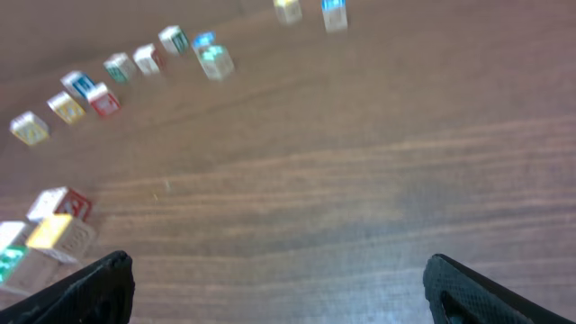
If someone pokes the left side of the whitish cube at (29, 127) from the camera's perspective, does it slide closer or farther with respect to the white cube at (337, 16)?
closer
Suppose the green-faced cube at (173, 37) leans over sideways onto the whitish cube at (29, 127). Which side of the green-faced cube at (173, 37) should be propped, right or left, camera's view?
left
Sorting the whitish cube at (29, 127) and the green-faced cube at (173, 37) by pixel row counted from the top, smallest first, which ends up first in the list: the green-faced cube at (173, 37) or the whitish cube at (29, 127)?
the green-faced cube
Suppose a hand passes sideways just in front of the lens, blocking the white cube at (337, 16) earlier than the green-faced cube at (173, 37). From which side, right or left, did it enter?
right
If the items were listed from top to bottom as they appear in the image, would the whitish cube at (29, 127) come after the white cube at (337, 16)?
yes
